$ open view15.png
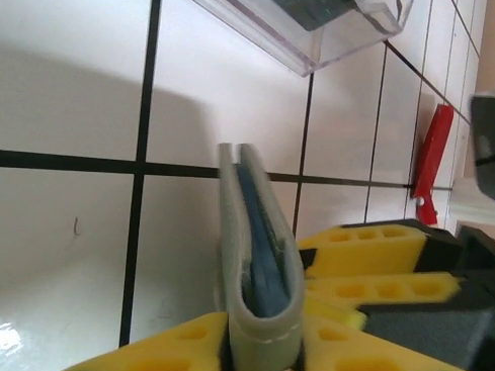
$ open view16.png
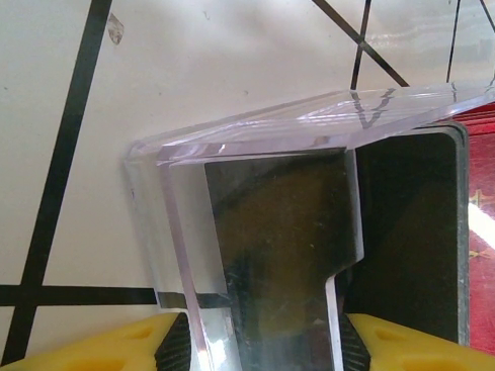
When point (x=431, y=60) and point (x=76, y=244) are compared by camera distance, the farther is point (x=431, y=60).
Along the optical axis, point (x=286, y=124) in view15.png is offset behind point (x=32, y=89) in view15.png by 9.1 centimeters.
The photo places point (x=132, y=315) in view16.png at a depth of 9.3 centimeters.
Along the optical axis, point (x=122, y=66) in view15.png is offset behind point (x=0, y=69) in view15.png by 2.5 centimeters.
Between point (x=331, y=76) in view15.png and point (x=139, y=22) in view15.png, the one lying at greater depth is point (x=331, y=76) in view15.png.
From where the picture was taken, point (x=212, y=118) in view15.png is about 14.8 centimeters away.
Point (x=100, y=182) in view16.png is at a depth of 8.5 centimeters.
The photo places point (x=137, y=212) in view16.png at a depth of 9.2 centimeters.
